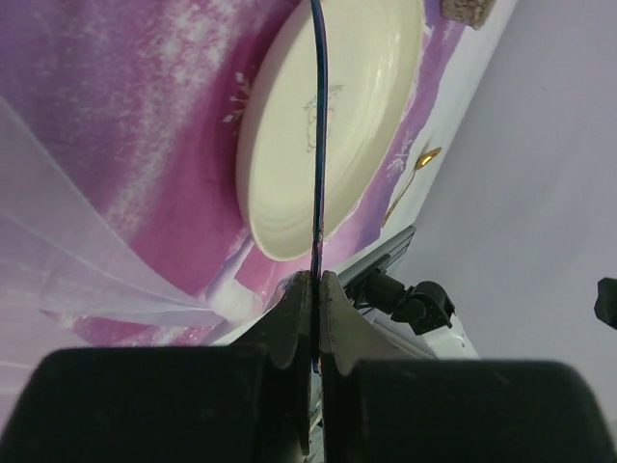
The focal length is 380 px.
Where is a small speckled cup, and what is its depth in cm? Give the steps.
Location: (472, 13)
Opposite edges: (442, 14), (488, 14)
Span in the image = 488 − 442 = 46 px
Physical span ≈ 4.2 cm
Distance = focal length × physical span ÷ span in the image = 380 × 4.2 ÷ 46 = 34.7 cm
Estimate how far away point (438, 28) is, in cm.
38.5
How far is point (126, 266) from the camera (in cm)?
17.3
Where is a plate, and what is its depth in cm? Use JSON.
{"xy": [376, 34], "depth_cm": 25.8}
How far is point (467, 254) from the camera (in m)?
0.899
